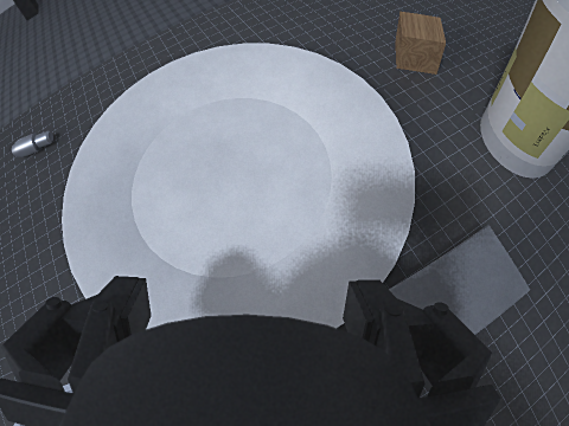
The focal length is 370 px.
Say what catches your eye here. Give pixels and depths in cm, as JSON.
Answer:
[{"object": "block", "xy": [468, 282], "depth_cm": 15.4}, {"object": "bottle", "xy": [557, 82], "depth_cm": 13.5}, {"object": "plug", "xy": [32, 143], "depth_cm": 22.8}, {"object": "cube", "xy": [419, 43], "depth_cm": 21.6}, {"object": "plate", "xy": [241, 187], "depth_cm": 20.6}]

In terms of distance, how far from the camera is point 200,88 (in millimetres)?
236

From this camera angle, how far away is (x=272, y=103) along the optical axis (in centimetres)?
23.0

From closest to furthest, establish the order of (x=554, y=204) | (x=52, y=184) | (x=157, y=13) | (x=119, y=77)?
1. (x=554, y=204)
2. (x=52, y=184)
3. (x=119, y=77)
4. (x=157, y=13)

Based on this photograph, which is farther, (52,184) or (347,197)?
(52,184)

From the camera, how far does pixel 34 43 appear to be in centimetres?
146.0

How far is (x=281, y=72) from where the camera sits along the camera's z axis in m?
0.23

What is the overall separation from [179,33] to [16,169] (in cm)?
17.9

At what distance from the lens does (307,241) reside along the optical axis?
189 millimetres

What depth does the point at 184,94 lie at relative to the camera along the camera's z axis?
0.771 feet

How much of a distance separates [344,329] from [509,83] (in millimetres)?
160

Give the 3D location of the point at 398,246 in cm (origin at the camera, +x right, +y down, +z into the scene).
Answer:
(5.6, 1.6, 17.4)

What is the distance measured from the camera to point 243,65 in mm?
238

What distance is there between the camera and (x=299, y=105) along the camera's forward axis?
0.23m

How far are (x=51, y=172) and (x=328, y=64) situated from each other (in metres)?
0.21

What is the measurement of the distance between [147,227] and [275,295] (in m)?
0.09

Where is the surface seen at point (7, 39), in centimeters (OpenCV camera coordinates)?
(-160.4, -103.8, 154.8)

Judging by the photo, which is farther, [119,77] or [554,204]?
[119,77]
